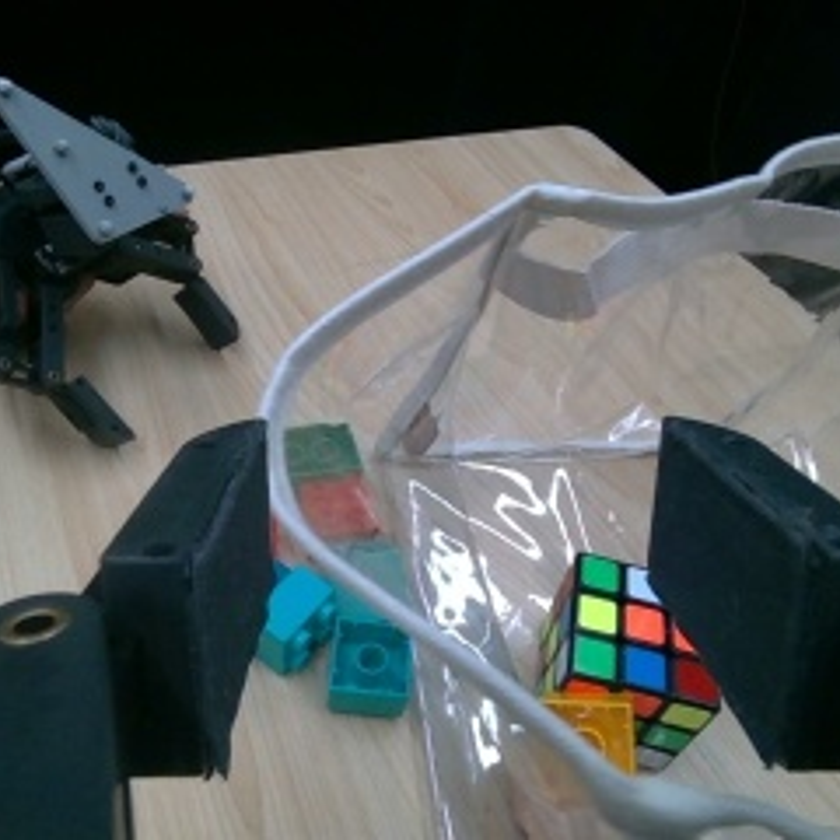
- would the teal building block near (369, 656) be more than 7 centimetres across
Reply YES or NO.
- NO
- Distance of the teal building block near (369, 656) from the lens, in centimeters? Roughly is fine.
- 31 centimetres
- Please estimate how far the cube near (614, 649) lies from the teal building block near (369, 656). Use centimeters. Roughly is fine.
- 10 centimetres
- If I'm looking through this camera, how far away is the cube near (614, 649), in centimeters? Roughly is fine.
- 28 centimetres
